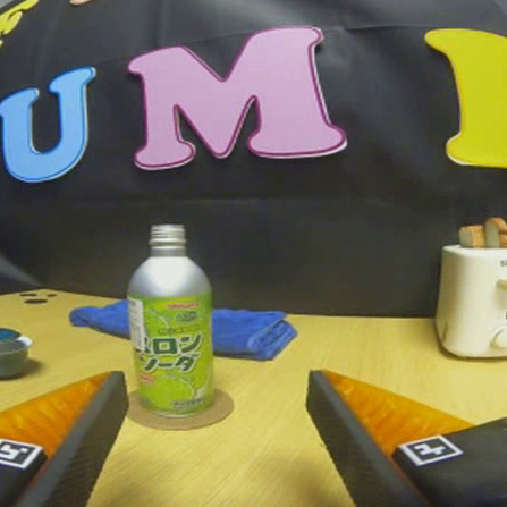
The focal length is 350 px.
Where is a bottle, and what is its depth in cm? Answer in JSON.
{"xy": [169, 289], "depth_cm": 22.9}
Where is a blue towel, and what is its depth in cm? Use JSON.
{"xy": [254, 335], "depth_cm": 38.1}
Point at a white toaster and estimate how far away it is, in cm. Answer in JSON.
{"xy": [497, 280], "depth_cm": 25.9}
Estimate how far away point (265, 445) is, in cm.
20.2
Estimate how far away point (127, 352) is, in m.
0.398
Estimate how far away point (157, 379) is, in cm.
23.8
